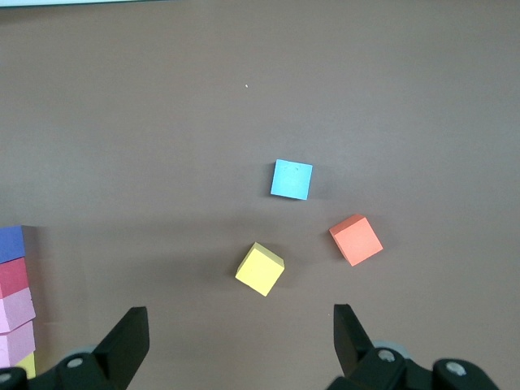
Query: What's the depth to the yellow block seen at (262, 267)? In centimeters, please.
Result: The camera is separated from the yellow block seen at (262, 267) by 52.9cm.
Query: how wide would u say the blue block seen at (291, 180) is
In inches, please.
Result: A grasp on the blue block seen at (291, 180) requires a jaw opening of about 2.4in.
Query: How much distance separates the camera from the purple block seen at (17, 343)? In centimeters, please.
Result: The camera is separated from the purple block seen at (17, 343) by 56.5cm.
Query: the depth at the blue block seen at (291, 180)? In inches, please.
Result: In camera coordinates, the blue block seen at (291, 180) has a depth of 20.6in.
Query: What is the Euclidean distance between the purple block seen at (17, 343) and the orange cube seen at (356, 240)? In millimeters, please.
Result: The purple block seen at (17, 343) and the orange cube seen at (356, 240) sit about 633mm from each other.
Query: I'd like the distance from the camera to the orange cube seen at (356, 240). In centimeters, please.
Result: The depth of the orange cube seen at (356, 240) is 53.2cm.
